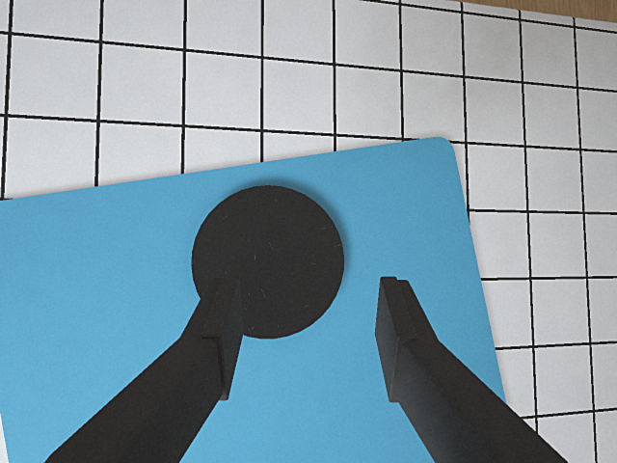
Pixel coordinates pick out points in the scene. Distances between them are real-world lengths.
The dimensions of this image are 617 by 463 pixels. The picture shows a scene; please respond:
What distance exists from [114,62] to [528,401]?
0.323m

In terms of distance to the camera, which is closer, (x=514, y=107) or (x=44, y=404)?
(x=44, y=404)

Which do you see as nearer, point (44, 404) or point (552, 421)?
point (44, 404)

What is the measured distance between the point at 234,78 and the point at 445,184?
14.5cm

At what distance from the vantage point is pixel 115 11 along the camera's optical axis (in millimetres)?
227

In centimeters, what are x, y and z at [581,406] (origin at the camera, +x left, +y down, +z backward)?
(-18.1, 11.6, -27.0)

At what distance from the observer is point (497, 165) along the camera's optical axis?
0.270 m

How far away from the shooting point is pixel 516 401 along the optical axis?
26.1 centimetres

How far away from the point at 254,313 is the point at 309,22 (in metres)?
0.177

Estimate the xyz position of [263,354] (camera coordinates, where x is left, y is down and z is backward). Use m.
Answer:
(0.025, 0.069, -0.229)

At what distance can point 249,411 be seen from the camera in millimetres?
225

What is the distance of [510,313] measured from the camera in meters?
0.264

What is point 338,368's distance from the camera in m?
0.237

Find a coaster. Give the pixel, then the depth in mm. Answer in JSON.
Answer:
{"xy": [272, 258], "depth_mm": 229}

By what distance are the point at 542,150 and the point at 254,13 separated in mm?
208

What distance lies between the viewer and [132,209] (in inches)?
8.66

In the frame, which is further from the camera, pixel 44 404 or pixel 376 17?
pixel 376 17

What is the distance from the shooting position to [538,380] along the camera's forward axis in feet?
0.869
